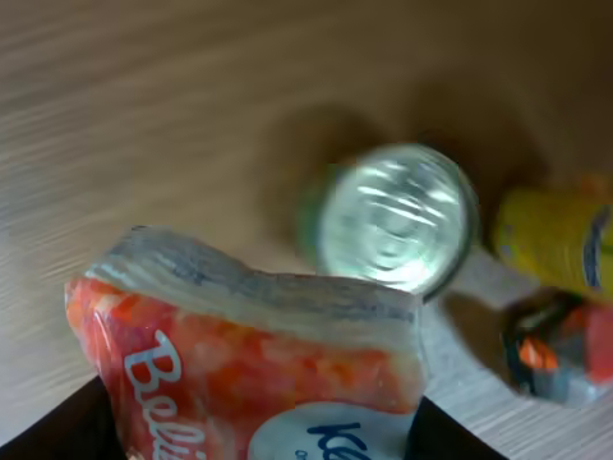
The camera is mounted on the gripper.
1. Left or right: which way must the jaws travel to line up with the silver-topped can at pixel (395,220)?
right
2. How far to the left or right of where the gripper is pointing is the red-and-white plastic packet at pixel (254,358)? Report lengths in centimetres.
right by 0.1
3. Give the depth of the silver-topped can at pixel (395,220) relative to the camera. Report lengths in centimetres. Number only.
18.6
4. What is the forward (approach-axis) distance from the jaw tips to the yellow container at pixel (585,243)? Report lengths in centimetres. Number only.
8.3
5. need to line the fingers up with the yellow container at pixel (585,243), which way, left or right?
right
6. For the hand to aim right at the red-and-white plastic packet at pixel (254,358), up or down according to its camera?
up
